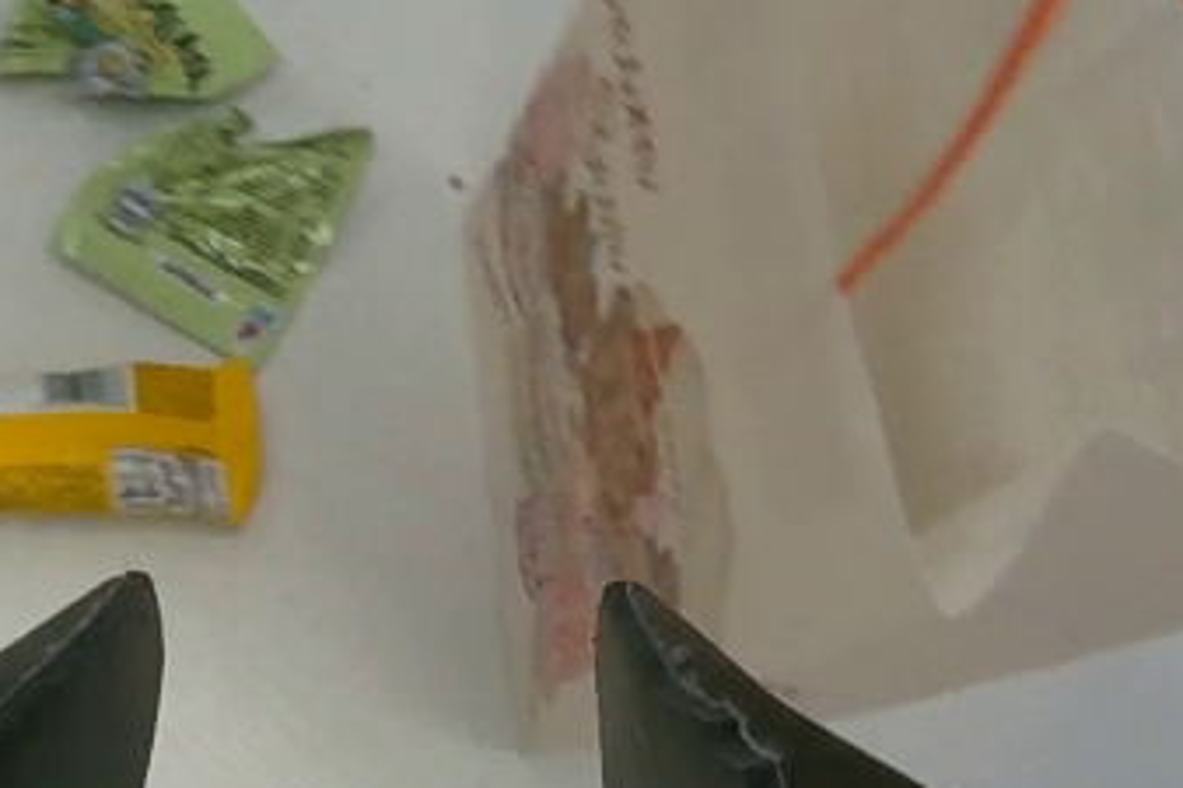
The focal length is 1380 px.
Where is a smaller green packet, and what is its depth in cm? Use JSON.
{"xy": [211, 222], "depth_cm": 51.8}
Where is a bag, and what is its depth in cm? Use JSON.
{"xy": [950, 425], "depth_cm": 40.1}
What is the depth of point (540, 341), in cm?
45.3
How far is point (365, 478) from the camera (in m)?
0.508
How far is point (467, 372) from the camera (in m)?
0.530
